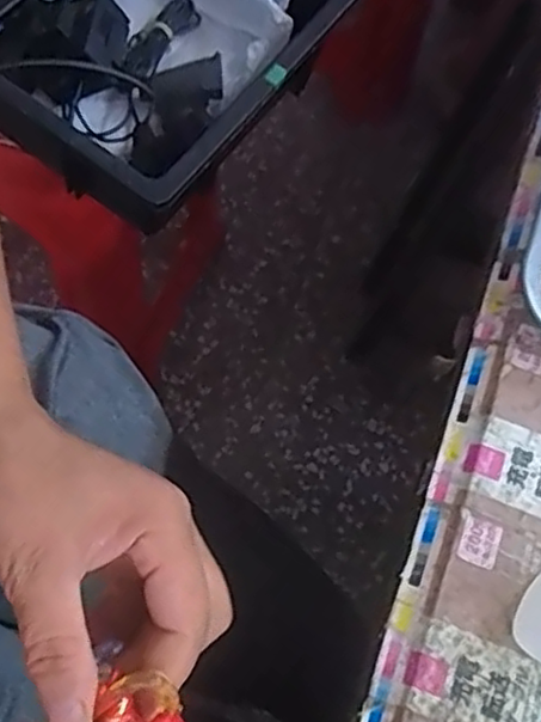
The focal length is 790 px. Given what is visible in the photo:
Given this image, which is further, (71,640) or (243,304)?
(243,304)

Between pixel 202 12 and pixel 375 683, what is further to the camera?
pixel 202 12

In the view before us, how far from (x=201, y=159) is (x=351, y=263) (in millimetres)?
612

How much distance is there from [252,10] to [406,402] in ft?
1.89

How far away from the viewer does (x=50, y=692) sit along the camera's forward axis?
0.24 metres

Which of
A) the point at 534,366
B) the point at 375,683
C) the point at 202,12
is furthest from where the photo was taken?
the point at 202,12

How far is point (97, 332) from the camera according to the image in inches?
21.48

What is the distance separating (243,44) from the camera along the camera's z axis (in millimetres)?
756

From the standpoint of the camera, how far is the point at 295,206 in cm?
125.2

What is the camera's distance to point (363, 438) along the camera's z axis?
1110 millimetres

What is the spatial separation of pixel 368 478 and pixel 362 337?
20.7cm

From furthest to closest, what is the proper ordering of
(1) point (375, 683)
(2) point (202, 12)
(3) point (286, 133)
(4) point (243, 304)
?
(3) point (286, 133)
(4) point (243, 304)
(2) point (202, 12)
(1) point (375, 683)

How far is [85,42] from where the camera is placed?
2.192ft

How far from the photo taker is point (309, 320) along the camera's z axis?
1.17 meters

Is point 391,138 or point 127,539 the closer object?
point 127,539

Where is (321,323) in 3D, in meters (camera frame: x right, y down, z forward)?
(0.071, -0.053, 1.171)

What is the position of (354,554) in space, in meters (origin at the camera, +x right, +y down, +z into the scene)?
(0.109, 0.259, 1.063)

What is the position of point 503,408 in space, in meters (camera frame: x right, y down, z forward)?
(0.103, 0.022, 0.371)

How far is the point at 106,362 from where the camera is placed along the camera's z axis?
536 millimetres

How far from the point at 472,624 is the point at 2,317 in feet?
0.76

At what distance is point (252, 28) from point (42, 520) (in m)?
0.61

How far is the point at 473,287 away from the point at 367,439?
0.810 ft

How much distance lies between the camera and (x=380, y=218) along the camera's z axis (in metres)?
1.21
